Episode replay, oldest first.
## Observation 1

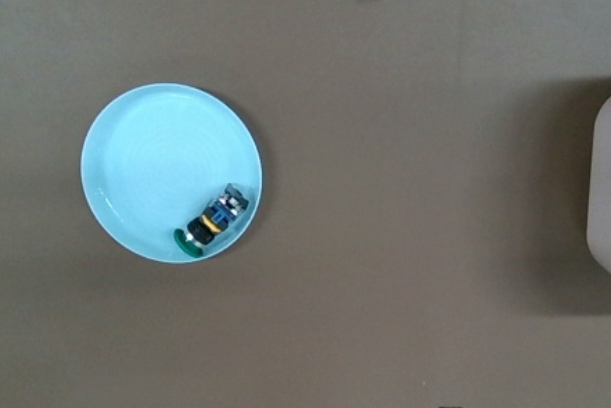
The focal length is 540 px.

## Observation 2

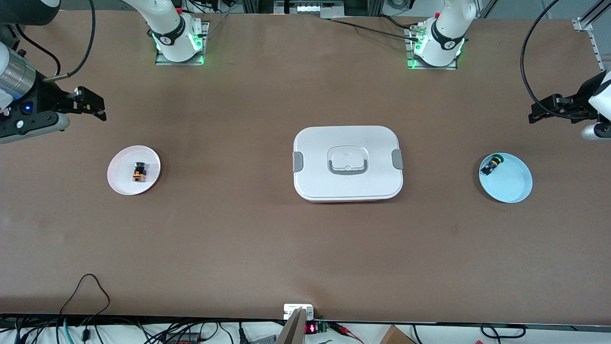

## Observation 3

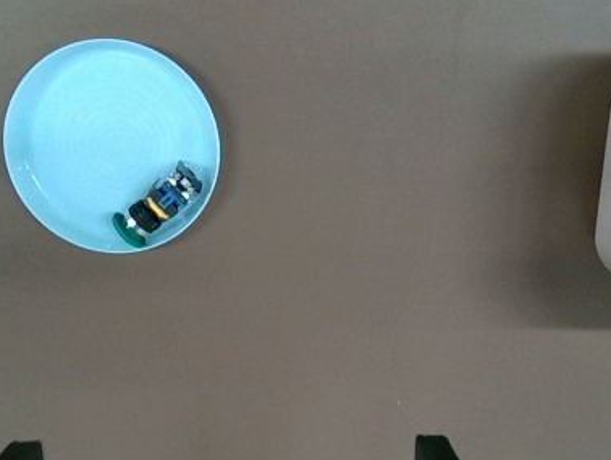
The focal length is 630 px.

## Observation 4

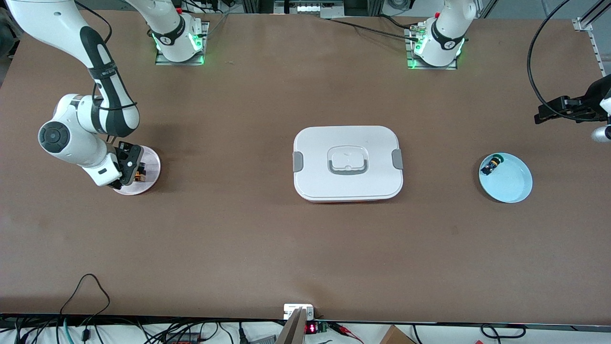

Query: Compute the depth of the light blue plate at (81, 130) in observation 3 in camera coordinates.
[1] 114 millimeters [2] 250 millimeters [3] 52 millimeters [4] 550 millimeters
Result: [4]
